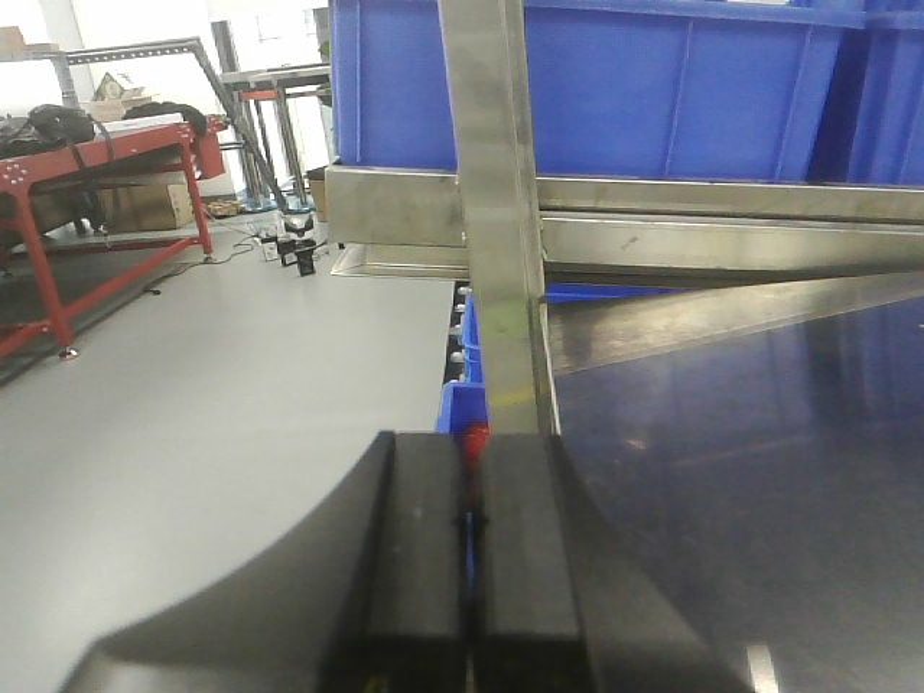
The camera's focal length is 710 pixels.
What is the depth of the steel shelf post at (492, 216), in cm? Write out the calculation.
Real size ≈ 6.4 cm
Edges: (463, 219), (539, 213)
Size in the image = √((539 - 463)² + (219 - 213)²) = 76 px
Distance = focal length × real size / size in the image = 710 × 6.4 / 76 = 59.8 cm
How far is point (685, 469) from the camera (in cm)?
36.9
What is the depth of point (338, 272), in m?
0.707
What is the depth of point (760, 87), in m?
0.629
